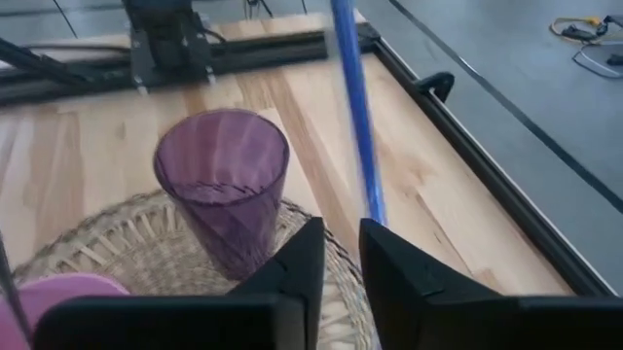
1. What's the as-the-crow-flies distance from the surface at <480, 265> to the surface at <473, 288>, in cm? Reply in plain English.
As the crow flies, the surface at <480, 265> to the surface at <473, 288> is 32.8 centimeters.
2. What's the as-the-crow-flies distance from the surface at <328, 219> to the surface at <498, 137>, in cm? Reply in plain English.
As the crow flies, the surface at <328, 219> to the surface at <498, 137> is 175.8 centimeters.
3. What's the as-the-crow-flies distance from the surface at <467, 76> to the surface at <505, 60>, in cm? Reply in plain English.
As the crow flies, the surface at <467, 76> to the surface at <505, 60> is 41.8 centimeters.
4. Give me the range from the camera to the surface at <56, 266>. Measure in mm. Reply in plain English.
The distance between the lens and the surface at <56, 266> is 309 millimeters.
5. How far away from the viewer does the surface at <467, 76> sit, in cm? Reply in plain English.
From where the picture was taken, the surface at <467, 76> is about 211.8 centimeters away.
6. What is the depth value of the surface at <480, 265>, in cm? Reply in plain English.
The surface at <480, 265> is at a depth of 34.1 centimeters.
